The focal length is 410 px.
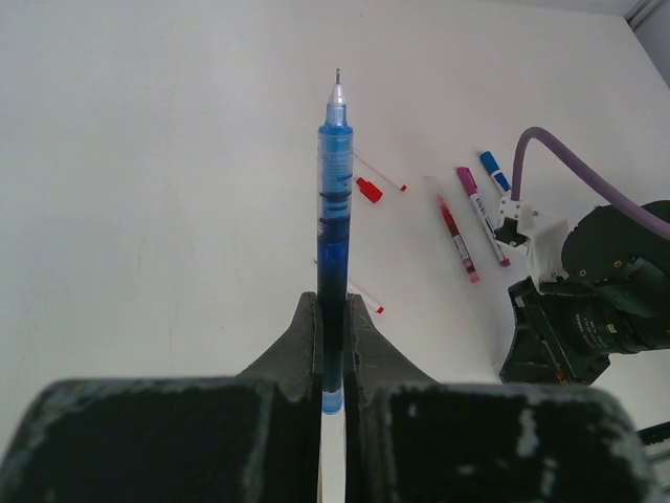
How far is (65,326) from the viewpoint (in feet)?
1.16

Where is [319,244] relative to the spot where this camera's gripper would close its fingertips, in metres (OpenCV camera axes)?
(-0.003, -0.021, -0.030)

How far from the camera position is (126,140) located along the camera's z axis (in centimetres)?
43.9

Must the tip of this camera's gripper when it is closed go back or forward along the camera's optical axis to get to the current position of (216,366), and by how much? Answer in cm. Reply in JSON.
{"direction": "forward", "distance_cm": 22.1}

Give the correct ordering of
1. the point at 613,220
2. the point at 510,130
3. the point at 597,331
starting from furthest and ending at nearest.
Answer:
the point at 510,130 → the point at 597,331 → the point at 613,220

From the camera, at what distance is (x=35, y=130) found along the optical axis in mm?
420

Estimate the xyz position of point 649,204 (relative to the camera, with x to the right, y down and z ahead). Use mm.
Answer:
(187, -29, 242)

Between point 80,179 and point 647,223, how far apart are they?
47.8 centimetres

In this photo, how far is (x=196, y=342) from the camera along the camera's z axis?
375 mm

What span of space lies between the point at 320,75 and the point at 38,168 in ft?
1.14

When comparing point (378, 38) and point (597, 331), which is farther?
point (378, 38)

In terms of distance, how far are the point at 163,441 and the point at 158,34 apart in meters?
0.60

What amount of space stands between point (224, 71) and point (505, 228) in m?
0.39

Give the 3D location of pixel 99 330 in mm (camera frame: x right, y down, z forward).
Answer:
(-212, 69, 359)

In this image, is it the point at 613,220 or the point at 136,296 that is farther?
the point at 136,296

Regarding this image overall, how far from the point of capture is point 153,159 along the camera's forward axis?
43.8cm

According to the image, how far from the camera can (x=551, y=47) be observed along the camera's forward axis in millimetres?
706

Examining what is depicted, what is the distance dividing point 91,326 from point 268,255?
6.80 inches

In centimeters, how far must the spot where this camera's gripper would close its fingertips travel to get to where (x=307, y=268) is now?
28.2

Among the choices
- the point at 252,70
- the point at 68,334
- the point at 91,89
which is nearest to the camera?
the point at 68,334

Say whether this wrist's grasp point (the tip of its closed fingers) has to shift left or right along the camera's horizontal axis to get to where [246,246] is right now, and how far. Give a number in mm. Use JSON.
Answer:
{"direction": "left", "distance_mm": 93}

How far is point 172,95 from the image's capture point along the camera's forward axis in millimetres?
477

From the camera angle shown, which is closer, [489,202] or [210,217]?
[210,217]

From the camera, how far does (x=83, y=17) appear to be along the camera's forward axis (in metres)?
0.49

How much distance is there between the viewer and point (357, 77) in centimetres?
56.1

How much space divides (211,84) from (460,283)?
38.2 centimetres

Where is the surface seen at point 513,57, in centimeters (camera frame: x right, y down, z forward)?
(29.0, -32.3, 66.8)
